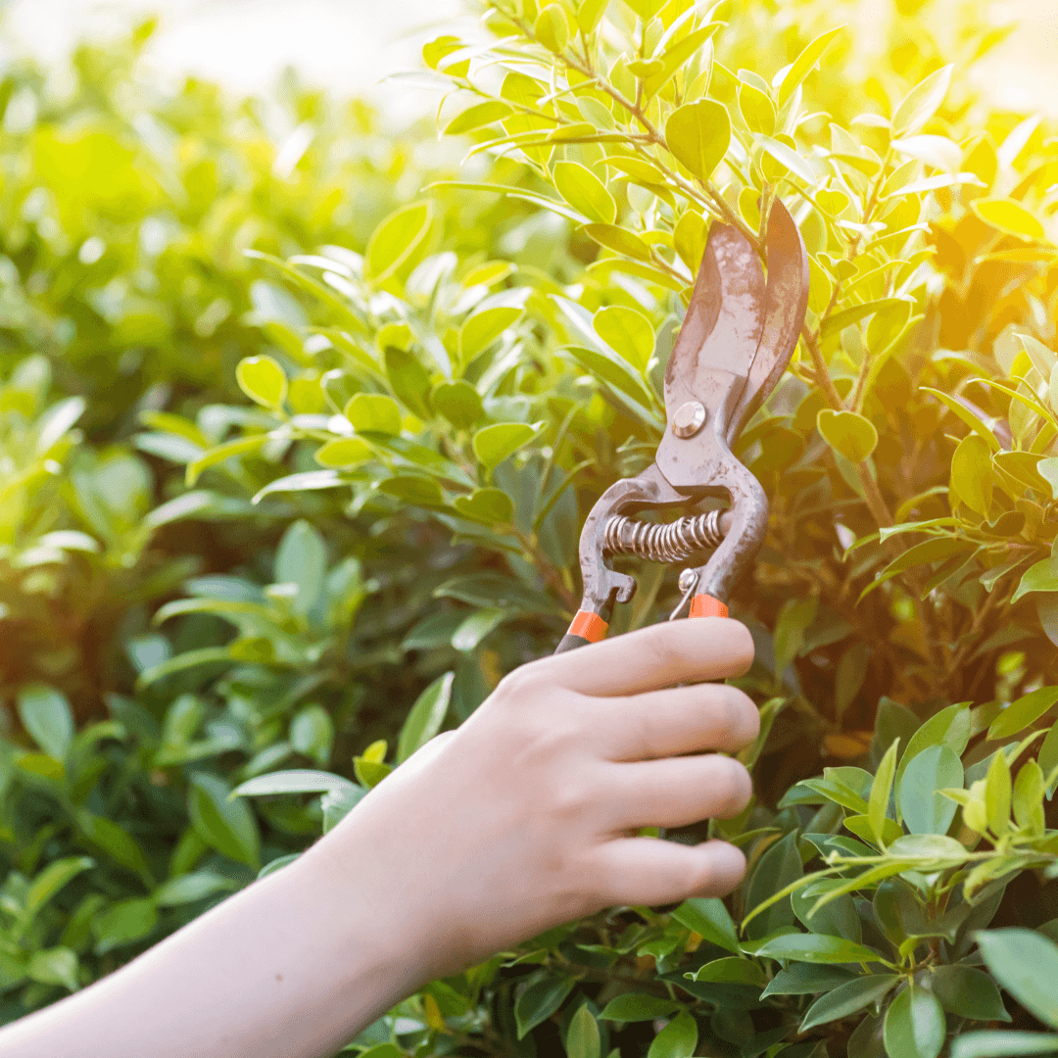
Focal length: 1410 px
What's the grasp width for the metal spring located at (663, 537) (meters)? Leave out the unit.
0.009

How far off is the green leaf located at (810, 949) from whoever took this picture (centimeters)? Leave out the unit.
34.9

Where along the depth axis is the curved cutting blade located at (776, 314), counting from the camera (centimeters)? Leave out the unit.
36.5

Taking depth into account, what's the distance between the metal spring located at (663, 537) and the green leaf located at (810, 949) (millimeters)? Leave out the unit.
109

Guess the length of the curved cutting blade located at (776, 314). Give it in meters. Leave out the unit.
0.062

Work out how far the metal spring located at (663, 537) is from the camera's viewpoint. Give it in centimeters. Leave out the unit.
36.7

